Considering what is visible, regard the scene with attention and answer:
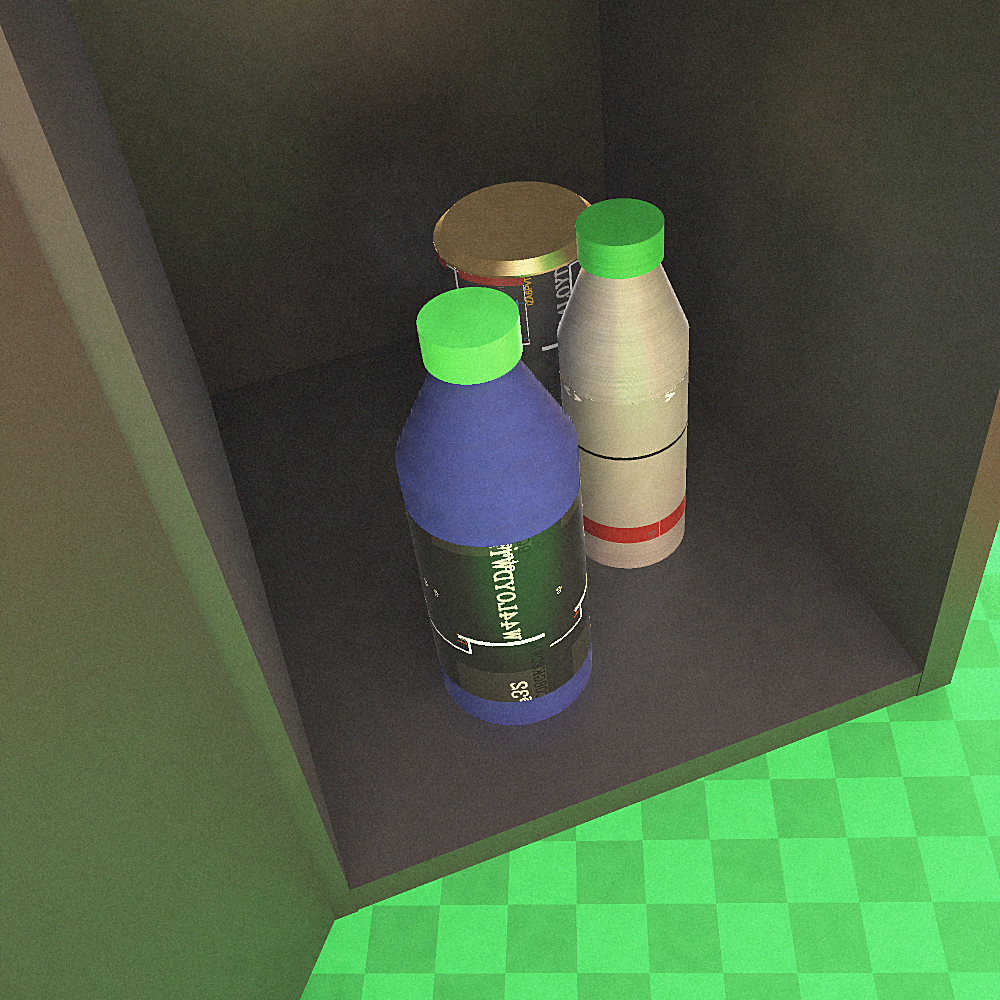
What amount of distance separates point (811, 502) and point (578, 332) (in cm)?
13.5

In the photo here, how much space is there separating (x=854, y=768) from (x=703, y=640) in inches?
2.84

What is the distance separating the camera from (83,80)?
374 millimetres

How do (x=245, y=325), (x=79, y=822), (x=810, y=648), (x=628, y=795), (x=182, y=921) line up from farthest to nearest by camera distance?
(x=245, y=325) → (x=810, y=648) → (x=628, y=795) → (x=182, y=921) → (x=79, y=822)

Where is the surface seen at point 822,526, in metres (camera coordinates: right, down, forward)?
(0.132, 0.011, 0.472)

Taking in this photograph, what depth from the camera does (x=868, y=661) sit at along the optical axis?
1.427 feet

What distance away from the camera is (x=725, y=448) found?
52.5 cm

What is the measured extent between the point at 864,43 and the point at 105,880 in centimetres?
30.8

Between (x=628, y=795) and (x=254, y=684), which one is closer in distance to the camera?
(x=254, y=684)

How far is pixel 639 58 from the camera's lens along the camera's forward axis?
50.0 centimetres

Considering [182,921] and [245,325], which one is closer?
[182,921]

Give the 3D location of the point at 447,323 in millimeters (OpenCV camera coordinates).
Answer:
(-15, -51, 333)

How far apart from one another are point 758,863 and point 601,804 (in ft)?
0.188

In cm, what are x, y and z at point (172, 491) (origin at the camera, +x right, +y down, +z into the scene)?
(-7.2, -0.2, 25.4)

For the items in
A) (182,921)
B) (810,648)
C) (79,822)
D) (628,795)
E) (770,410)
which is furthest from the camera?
(770,410)

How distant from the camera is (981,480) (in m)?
0.360

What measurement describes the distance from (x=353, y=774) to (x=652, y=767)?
0.357ft

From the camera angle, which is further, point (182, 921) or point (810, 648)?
point (810, 648)

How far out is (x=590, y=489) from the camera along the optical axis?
45.5 cm

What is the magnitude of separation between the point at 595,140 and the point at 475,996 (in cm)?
39.6

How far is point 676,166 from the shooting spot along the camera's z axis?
49.8 cm

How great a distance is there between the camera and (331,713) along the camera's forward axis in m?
0.442

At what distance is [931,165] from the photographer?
1.085ft
